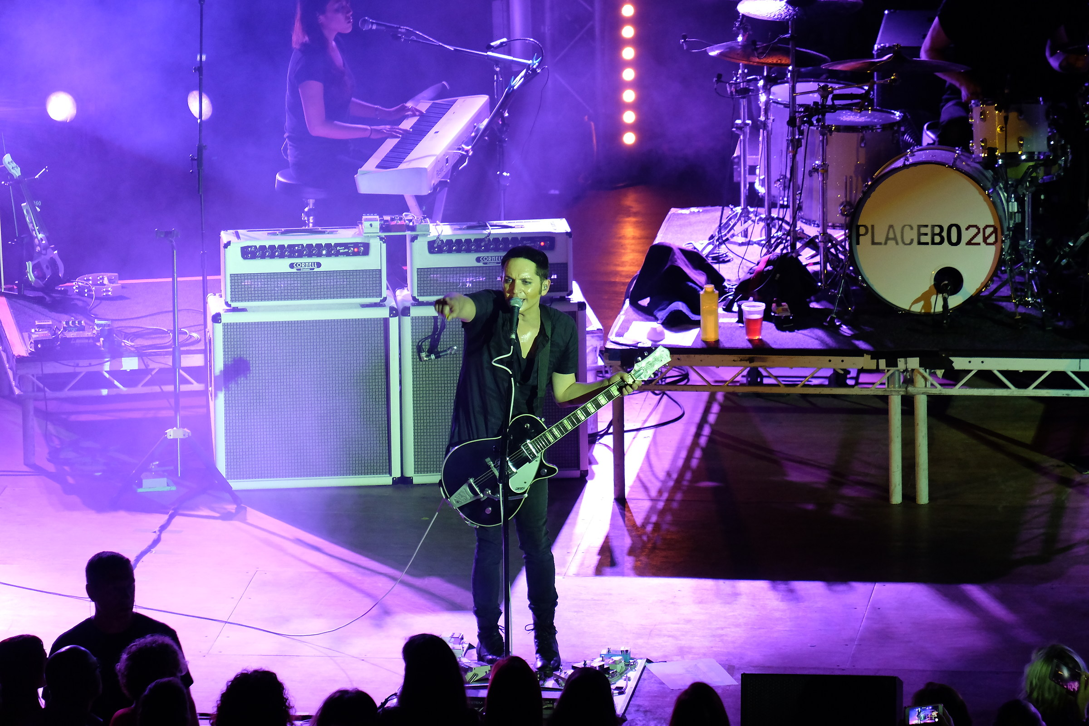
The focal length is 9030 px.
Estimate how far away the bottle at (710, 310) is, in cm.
3669.6
